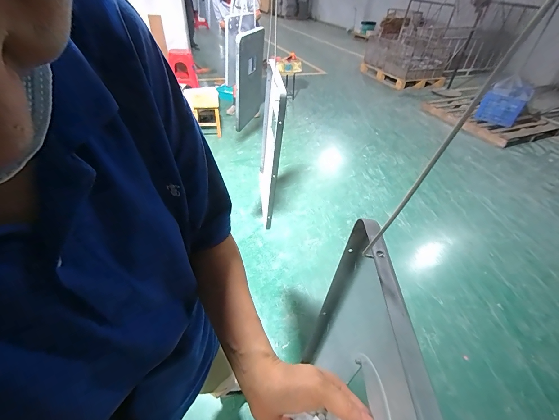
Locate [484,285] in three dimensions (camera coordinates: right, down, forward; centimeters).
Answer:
(120.6, 44.4, 160.3)

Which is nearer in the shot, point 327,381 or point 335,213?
point 327,381

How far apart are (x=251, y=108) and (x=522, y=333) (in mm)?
1862

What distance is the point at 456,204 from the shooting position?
7.270 ft

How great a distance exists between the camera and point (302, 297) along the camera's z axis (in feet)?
4.865

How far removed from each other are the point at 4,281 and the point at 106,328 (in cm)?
8.2

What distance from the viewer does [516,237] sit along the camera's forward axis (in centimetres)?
196.4

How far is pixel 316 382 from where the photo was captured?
0.254 meters

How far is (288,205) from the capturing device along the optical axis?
2.083 metres

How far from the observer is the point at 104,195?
0.206m

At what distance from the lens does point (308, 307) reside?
4.775ft

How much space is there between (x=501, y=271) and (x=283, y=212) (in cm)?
144.2

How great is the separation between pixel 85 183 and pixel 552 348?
2.021 m

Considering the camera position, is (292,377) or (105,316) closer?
(105,316)

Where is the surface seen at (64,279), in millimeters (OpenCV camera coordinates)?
(-144, 46, 182)

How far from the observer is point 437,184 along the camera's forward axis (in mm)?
2394

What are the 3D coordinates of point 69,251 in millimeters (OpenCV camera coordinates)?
(-142, 28, 184)

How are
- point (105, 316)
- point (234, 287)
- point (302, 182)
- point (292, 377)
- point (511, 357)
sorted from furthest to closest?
point (302, 182) → point (511, 357) → point (234, 287) → point (292, 377) → point (105, 316)

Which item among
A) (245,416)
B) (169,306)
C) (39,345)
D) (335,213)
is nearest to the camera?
(39,345)

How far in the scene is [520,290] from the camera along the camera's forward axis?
1620 mm

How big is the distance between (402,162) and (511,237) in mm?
1066

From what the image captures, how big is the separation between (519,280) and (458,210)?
656 mm

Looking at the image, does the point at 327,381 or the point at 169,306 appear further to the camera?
the point at 169,306
